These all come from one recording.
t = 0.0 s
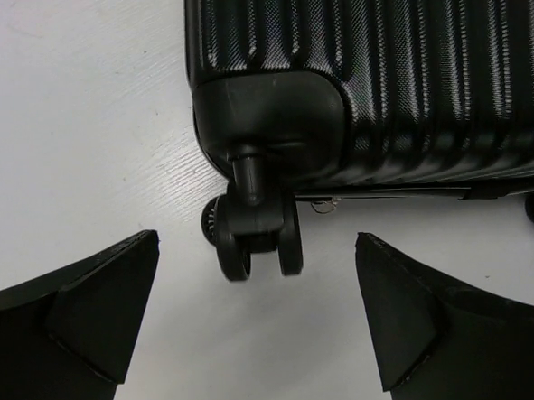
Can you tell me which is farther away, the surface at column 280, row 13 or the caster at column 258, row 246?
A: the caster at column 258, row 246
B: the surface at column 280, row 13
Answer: A
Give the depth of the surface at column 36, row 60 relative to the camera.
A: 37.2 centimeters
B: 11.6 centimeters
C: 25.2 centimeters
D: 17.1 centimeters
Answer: A
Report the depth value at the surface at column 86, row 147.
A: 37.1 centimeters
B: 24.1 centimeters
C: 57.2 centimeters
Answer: A
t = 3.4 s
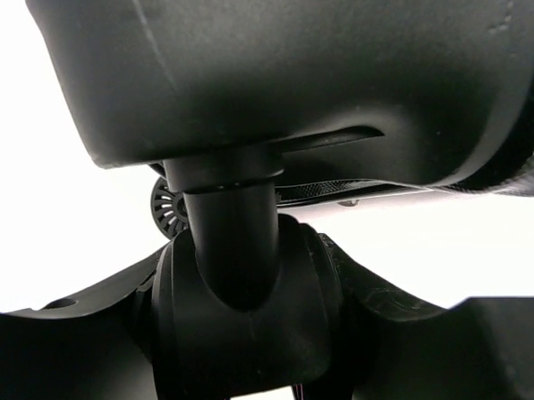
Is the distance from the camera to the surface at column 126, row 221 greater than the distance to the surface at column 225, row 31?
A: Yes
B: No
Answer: A
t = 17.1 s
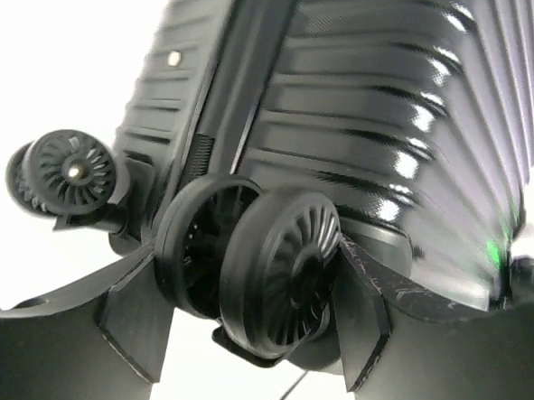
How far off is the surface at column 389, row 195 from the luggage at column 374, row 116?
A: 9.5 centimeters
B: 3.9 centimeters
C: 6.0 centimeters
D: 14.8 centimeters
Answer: B
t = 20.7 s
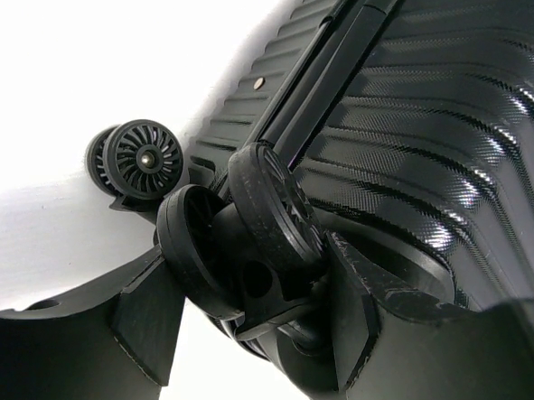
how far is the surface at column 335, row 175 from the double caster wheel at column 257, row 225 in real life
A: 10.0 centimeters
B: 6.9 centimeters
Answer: B
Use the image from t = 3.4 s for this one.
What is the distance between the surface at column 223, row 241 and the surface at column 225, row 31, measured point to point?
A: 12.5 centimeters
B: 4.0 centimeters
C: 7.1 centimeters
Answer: B
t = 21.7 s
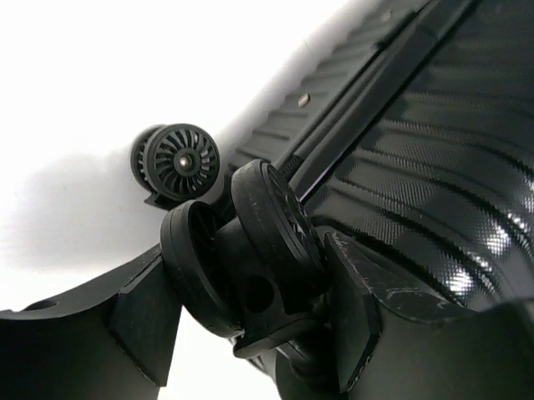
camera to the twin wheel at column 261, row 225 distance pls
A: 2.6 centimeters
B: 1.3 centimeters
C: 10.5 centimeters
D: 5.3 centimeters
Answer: C
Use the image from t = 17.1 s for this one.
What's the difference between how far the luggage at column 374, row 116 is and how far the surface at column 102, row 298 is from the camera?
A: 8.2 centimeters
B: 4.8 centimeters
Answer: A
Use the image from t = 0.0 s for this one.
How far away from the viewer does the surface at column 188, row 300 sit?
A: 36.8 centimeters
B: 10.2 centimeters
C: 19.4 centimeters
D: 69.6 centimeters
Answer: A
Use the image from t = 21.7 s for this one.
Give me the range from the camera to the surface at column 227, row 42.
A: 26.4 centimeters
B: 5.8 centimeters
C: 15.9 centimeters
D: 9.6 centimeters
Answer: A
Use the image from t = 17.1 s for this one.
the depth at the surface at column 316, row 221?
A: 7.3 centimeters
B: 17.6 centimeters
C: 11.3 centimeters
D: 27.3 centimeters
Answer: C
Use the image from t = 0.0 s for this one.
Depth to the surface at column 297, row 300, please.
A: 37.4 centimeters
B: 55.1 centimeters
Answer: A
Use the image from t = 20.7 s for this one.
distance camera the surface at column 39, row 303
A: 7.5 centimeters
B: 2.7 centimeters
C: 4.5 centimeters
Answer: A
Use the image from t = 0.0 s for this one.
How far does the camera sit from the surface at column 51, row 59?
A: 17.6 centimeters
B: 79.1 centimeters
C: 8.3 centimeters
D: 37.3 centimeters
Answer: D
